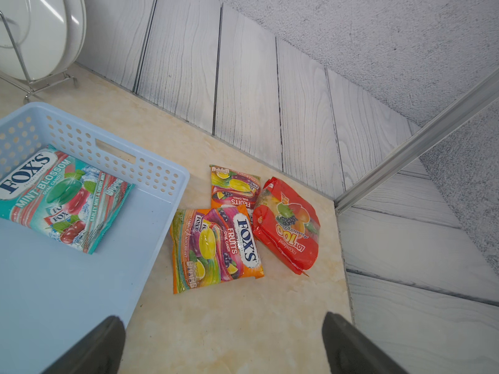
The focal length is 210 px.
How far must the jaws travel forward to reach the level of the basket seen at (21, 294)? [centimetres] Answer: 11.0
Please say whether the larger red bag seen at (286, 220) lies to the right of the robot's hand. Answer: yes
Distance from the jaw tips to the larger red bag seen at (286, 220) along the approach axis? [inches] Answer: 11.3
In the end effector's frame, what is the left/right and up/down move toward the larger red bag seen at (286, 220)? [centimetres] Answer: right: 11.6, down: 12.9
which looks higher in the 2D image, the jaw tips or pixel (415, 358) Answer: the jaw tips
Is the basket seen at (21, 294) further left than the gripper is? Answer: yes
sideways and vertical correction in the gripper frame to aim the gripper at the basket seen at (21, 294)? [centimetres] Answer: left: 24.1, down: 11.5
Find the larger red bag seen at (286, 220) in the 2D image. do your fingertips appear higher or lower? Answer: lower
